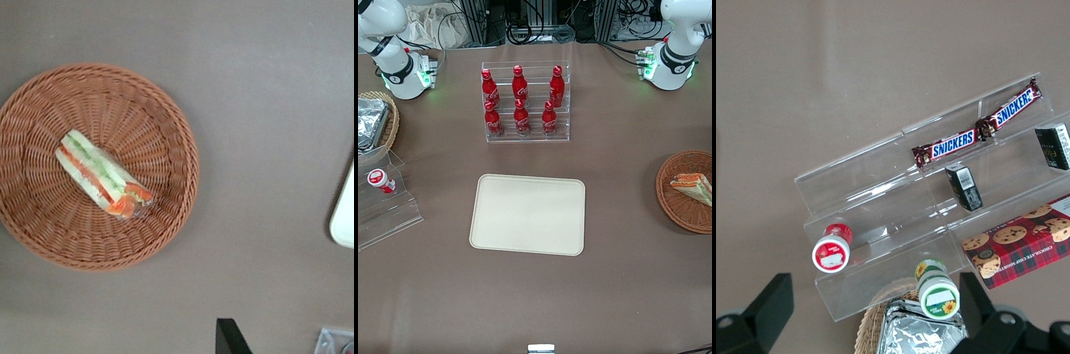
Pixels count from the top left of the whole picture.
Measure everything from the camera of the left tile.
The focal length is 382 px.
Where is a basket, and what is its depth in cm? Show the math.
Position in the image: (31, 219)
Edge pixels: (91, 64), (91, 270)
Span in pixels = 270 - 64 = 206 px
Physical span ≈ 28.8 cm
Distance from the camera = focal length × physical span / span in pixels = 382 × 28.8 / 206 = 53.4 cm
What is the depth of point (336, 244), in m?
0.619
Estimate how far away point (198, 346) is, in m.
0.650
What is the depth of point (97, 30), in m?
0.536
